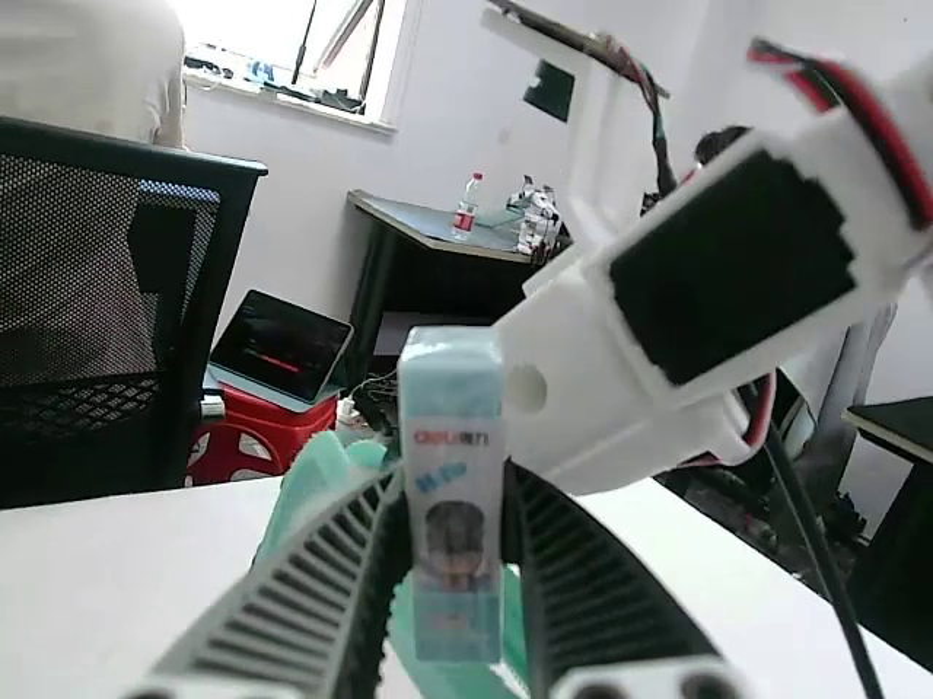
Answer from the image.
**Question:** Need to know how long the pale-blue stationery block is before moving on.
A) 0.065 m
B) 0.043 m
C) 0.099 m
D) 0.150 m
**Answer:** A) 0.065 m

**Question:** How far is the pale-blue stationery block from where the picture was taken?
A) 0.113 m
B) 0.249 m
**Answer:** A) 0.113 m

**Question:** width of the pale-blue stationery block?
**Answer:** 0.017 m

